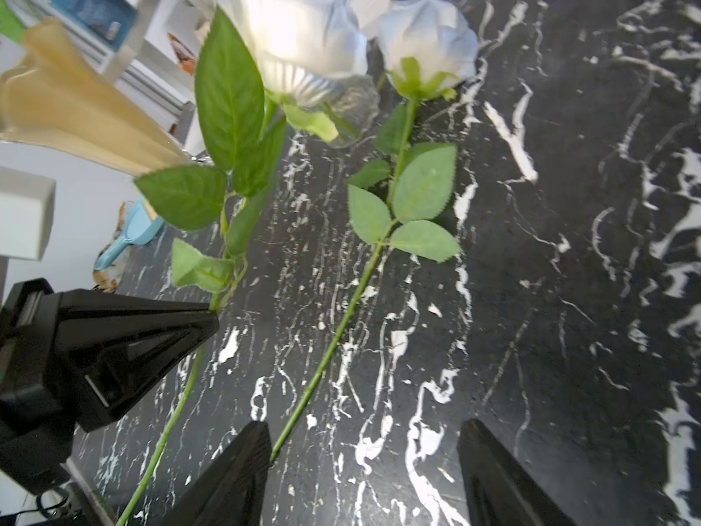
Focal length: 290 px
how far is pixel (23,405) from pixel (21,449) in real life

2.1 centimeters

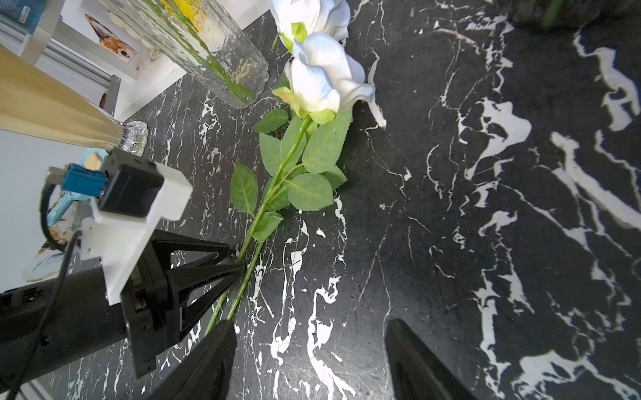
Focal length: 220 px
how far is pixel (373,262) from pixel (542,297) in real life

9.8 centimeters

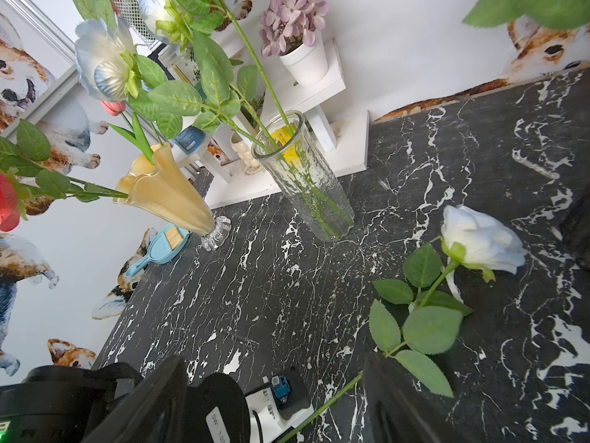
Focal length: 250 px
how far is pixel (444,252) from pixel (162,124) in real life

39.3 centimeters

